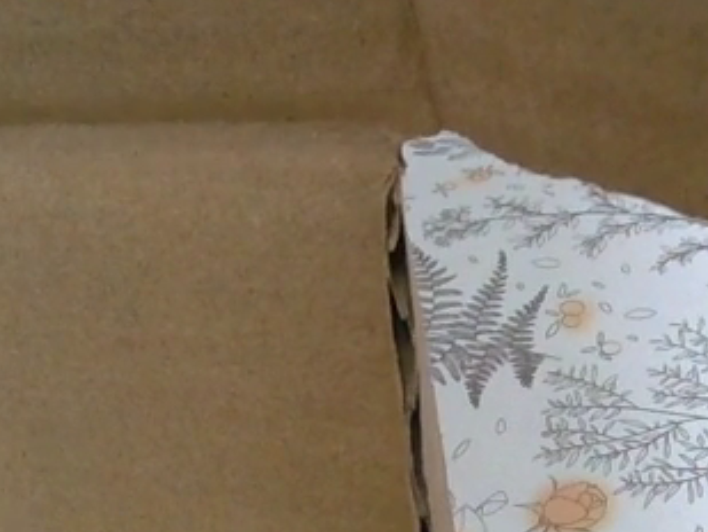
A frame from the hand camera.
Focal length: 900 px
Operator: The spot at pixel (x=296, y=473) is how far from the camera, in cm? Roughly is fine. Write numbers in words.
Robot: nine centimetres
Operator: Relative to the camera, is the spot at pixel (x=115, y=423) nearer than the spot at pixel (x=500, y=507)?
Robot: yes
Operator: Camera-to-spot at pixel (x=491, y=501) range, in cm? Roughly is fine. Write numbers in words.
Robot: twenty-seven centimetres
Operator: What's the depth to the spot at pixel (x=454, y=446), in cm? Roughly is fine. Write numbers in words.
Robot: twenty-nine centimetres
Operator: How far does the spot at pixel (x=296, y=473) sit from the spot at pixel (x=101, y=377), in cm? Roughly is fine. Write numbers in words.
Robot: two centimetres
